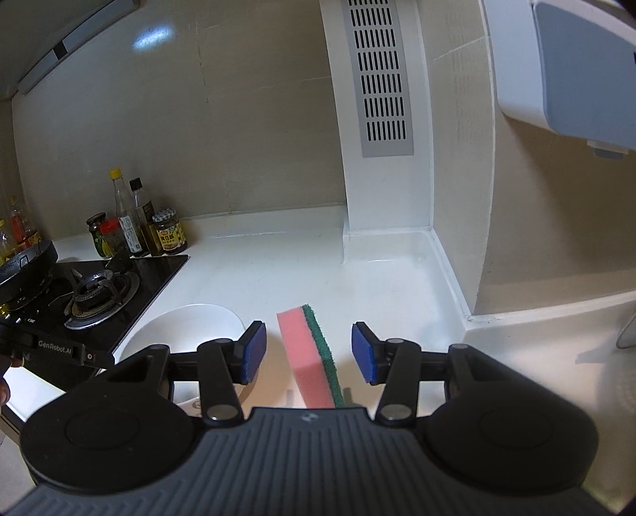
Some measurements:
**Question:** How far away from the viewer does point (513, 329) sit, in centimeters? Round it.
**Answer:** 26 cm from the camera.

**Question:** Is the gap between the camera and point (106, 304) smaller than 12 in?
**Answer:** no

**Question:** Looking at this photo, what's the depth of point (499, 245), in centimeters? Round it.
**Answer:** It's roughly 24 cm from the lens.

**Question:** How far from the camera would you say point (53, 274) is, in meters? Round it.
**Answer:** 0.70 m or so.

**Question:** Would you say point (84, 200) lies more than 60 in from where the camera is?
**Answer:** no

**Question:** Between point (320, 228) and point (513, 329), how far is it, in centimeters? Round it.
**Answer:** The distance is about 46 cm.

